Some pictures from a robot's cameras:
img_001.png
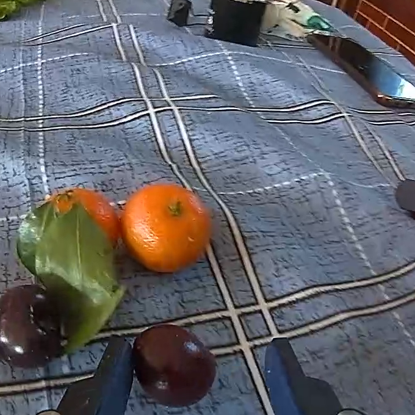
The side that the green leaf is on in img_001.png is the left.
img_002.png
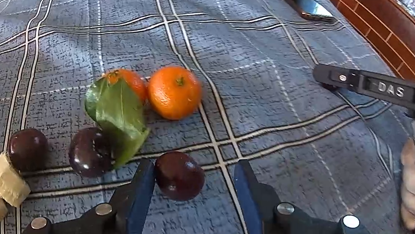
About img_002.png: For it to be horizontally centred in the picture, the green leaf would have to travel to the right.
